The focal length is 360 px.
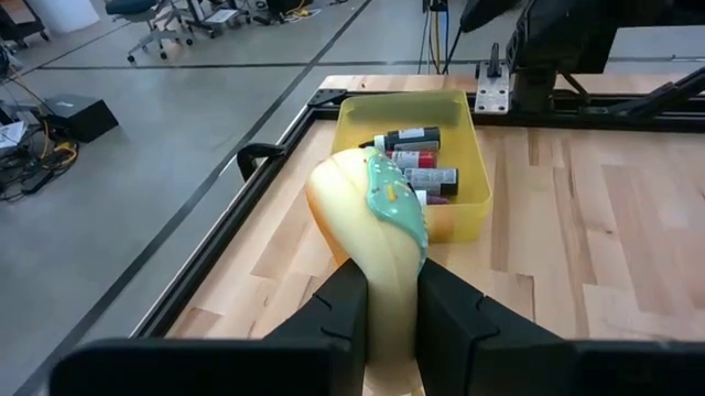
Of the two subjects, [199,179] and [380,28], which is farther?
[380,28]

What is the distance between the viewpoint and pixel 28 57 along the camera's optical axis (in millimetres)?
4399

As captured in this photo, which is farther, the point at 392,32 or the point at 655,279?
the point at 392,32

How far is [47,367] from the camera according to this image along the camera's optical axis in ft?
4.41

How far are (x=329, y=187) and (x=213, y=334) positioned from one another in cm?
33.3

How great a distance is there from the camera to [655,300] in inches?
12.73

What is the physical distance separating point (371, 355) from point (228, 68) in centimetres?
360.3

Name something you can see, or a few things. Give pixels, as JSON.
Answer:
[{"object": "yellow bin", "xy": [468, 204]}]

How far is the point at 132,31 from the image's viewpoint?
4.55 meters

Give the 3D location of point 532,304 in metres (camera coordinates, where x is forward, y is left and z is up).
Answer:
(0.340, -0.170, -0.099)

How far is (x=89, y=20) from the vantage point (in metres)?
4.79

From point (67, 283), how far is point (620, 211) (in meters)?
2.09

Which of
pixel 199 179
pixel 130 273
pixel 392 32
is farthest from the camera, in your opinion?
pixel 392 32

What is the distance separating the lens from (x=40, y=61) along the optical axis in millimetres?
4210

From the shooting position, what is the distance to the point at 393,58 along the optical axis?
2.89 m

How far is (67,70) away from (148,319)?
486.2cm

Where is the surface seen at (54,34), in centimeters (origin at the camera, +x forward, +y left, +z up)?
(484.7, 413.1, 228.9)

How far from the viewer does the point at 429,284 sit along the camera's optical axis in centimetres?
8.2
